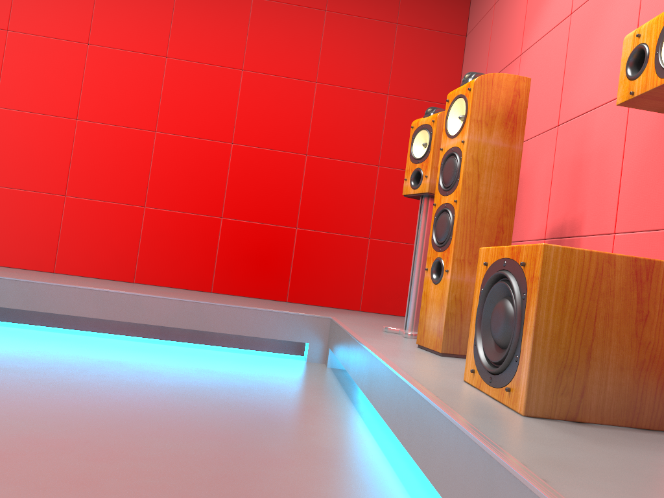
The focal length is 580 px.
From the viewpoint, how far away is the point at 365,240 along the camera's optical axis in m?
3.91

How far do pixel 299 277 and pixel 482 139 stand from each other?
6.70ft

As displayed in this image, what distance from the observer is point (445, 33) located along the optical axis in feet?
13.2

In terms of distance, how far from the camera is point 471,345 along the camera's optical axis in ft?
4.96

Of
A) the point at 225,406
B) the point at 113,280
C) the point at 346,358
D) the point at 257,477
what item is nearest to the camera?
the point at 257,477

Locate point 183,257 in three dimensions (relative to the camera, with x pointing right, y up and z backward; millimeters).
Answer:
(-976, -53, -3771)

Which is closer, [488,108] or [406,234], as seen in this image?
[488,108]

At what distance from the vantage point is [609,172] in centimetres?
207

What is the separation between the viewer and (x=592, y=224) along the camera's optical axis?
213 cm

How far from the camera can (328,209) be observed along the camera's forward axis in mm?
3891

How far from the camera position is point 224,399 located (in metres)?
2.01

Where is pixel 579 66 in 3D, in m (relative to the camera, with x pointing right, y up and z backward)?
(1.03, 0.76, -2.39)

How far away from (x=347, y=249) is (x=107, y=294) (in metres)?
1.59

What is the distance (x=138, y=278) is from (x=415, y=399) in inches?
111

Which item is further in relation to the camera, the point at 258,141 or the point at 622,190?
the point at 258,141

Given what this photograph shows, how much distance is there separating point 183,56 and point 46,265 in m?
1.62

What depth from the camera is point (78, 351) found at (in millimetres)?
2537

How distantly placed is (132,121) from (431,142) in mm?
2149

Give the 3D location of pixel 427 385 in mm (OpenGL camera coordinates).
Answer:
(232, -332, -1397)

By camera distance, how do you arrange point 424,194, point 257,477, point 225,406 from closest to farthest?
point 257,477 < point 225,406 < point 424,194

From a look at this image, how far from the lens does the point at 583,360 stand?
120cm

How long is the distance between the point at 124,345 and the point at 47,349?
0.42 meters
